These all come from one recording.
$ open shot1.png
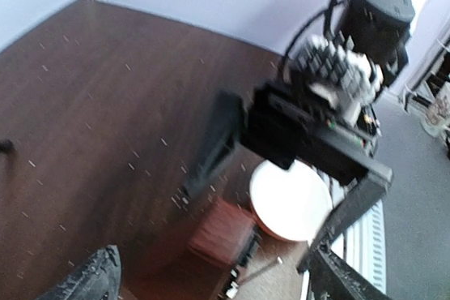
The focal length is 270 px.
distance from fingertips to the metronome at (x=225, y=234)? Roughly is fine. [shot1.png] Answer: The gap between the jaw tips and the metronome at (x=225, y=234) is about 4 cm.
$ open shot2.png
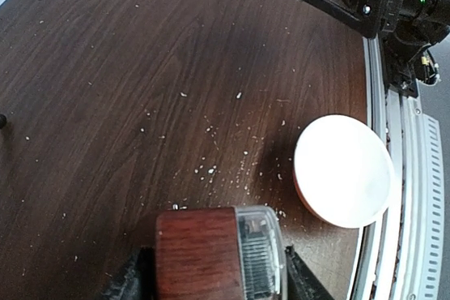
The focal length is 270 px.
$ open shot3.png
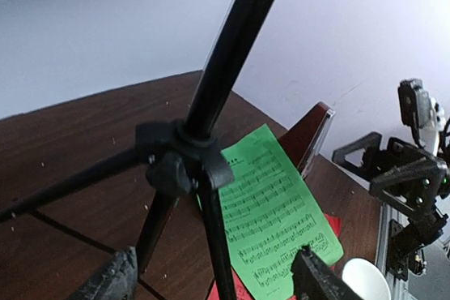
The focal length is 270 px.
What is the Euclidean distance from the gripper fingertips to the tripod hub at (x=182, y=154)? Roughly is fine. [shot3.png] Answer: The tripod hub at (x=182, y=154) is located 7 cm from the end effector's fingertips.
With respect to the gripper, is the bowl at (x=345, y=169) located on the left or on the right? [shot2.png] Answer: Measured against the claw, the bowl at (x=345, y=169) lies right.
